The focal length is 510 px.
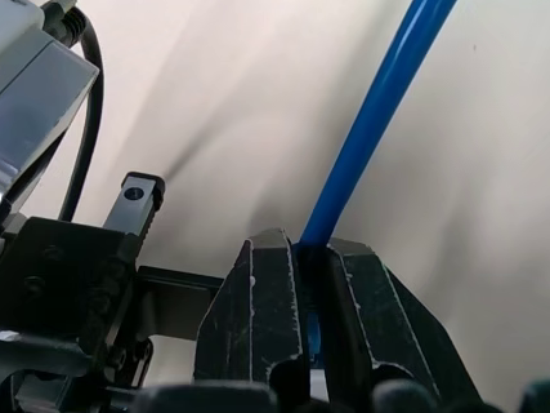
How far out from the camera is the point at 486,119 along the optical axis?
15.0cm

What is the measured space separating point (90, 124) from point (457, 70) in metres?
0.13

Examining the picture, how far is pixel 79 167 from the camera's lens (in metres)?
0.20

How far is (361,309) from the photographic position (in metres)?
0.08

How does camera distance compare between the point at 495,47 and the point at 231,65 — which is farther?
the point at 231,65

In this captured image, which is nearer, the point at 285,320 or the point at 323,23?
the point at 285,320

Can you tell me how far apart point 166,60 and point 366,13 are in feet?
0.36

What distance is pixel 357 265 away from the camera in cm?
10.6

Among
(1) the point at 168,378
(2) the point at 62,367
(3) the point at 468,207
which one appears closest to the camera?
(2) the point at 62,367

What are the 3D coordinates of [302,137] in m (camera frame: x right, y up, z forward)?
(0.010, 0.025, 0.190)

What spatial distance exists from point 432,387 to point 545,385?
1.3 centimetres

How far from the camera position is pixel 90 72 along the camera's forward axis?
0.295 feet

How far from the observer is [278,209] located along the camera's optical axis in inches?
7.12

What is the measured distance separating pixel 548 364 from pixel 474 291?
0.079 feet

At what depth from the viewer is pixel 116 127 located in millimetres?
263

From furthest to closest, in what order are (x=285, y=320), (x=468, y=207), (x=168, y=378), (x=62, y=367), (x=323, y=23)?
(x=323, y=23) > (x=168, y=378) > (x=468, y=207) > (x=62, y=367) > (x=285, y=320)

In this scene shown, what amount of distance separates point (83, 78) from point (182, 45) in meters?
0.19

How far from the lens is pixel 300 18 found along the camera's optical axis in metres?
0.22

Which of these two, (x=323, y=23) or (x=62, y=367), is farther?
(x=323, y=23)

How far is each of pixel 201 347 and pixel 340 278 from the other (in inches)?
1.17

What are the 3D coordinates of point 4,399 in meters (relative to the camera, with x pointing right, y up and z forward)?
(-0.060, -0.043, 0.109)

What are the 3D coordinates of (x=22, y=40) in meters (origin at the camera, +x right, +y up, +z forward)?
(-0.040, 0.026, 0.082)

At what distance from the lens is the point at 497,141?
0.14 meters
